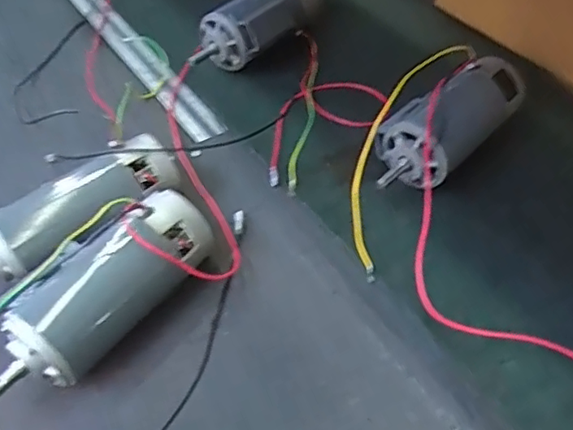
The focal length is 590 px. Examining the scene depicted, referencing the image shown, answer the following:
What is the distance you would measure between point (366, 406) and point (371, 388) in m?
0.015

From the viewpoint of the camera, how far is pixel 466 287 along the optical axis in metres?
0.561

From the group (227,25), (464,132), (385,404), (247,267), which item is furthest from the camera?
(227,25)

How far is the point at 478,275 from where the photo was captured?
572 mm

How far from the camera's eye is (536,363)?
1.666 feet

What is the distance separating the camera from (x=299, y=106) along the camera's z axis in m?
0.766

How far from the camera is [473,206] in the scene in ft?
2.042

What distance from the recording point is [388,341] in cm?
52.9

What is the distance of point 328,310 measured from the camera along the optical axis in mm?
556

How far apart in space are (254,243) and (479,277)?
0.230 m

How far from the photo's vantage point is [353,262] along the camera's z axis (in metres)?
0.602

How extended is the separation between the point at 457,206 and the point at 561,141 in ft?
0.454

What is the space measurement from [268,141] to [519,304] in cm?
31.5

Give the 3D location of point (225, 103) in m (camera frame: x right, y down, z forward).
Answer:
(-0.086, -0.159, 0.849)

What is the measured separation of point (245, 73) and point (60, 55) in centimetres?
27.2

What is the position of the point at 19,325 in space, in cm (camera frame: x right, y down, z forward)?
(-21.1, 8.7, 48.4)

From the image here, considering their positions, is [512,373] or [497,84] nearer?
[512,373]

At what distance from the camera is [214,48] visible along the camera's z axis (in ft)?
2.628

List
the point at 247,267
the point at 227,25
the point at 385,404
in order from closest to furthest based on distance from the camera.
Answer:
the point at 385,404, the point at 247,267, the point at 227,25

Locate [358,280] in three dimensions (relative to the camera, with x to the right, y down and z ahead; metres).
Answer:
(0.072, 0.065, 0.582)

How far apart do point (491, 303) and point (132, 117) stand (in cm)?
48.3

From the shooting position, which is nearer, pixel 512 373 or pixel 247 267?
pixel 512 373

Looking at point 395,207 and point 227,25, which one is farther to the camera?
point 227,25
